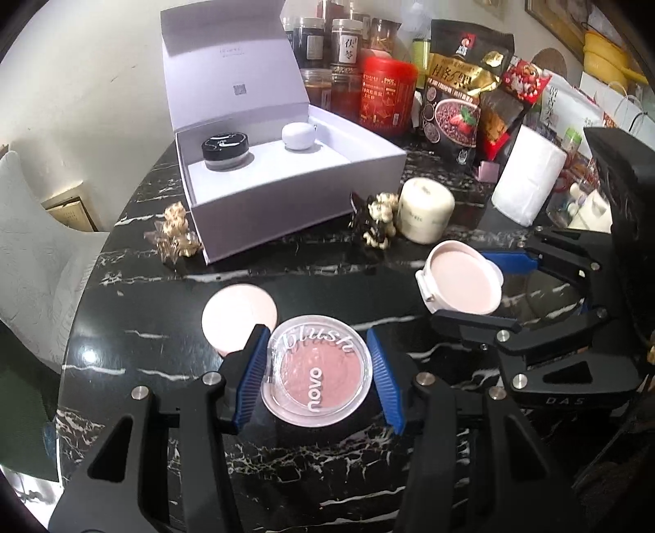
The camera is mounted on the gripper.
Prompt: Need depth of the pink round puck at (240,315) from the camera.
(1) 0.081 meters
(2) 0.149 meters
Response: (2)

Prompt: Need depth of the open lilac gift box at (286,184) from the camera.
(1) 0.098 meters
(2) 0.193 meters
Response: (2)

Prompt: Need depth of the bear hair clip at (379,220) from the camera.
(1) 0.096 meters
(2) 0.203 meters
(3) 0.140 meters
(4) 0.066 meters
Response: (2)

